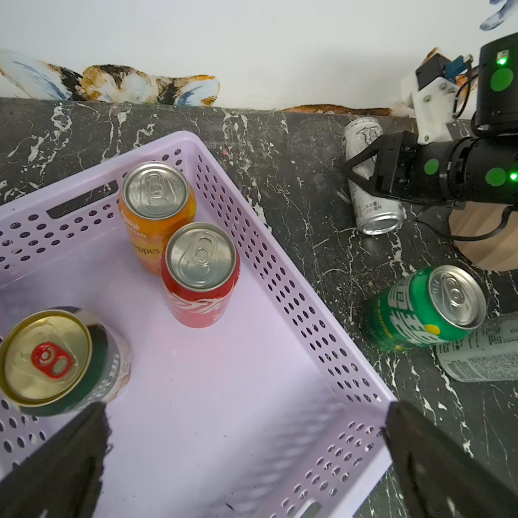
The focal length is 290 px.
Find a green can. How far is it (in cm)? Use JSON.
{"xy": [429, 310], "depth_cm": 25.0}
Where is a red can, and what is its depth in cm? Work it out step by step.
Location: (201, 263)
Endpoints: (161, 259), (233, 289)
Apparent span = sqrt((233 - 161)^2 + (289 - 259)^2) = 78 px
True span: about 5.9 cm
Distance = focal length * true span / apparent span = 290 * 5.9 / 78 = 21.9 cm
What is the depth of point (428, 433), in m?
0.08
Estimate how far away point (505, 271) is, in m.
0.43
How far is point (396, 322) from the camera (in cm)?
28.4
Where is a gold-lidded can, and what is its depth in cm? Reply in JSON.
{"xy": [63, 360], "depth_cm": 18.4}
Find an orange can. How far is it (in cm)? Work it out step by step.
Location: (158, 206)
Endpoints: (121, 195), (177, 229)
Apparent span = sqrt((177 - 121)^2 + (229 - 195)^2) = 66 px
True span: about 5.2 cm
Distance = focal length * true span / apparent span = 290 * 5.2 / 66 = 22.8 cm
